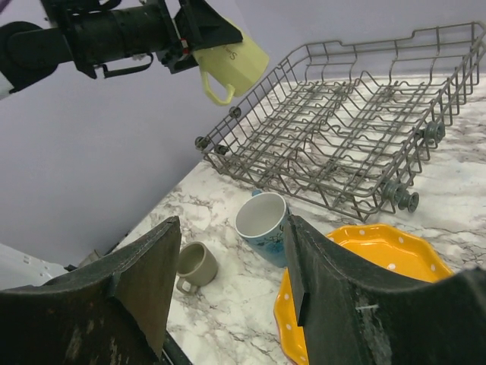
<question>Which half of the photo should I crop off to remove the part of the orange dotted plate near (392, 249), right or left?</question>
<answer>right</answer>
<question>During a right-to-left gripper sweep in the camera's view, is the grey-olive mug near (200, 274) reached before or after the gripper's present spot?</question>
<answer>after</answer>
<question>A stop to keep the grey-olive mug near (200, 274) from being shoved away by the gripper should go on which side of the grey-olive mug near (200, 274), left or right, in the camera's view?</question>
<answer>left</answer>
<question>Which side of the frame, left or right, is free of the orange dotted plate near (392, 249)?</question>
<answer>left</answer>
